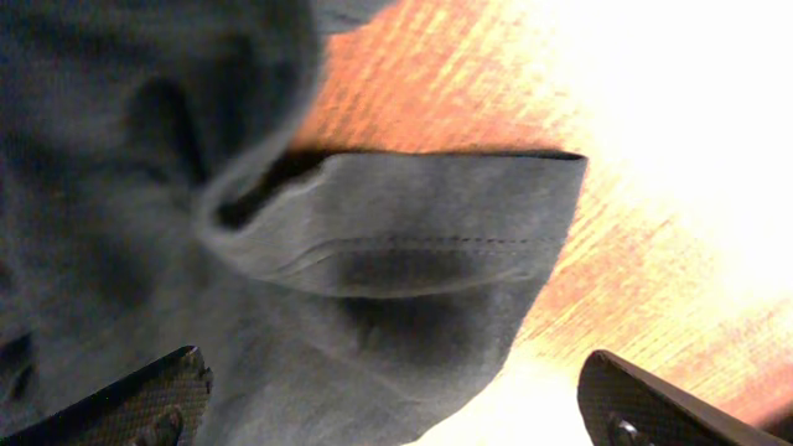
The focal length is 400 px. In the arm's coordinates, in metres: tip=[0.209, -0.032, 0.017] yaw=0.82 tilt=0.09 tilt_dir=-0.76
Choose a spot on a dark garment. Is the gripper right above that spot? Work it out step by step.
Dark garment: pixel (348, 279)
Where the gripper would land: (392, 316)
Offset right in the picture ≈ -0.012 m
Offset up in the picture ≈ 0.014 m
Picture right, in the arm's axes = (cos(yaw), sin(yaw)) = (cos(0.82), sin(0.82)) = (0.682, 0.731)
Picture up, in the arm's axes = (-sin(yaw), cos(yaw)) = (-0.731, 0.682)
Move = offset right * picture right + offset up * picture up = -0.012 * (0.682, 0.731) + 0.014 * (-0.731, 0.682) = (-0.018, 0.001) m
New position = tip + move = (0.209, -0.032) + (-0.018, 0.001) = (0.191, -0.031) m
Distance to move = sqrt((-0.018)^2 + 0.001^2) = 0.018 m
Lined up (within 0.02 m)? 0.018 < 0.02, so yes
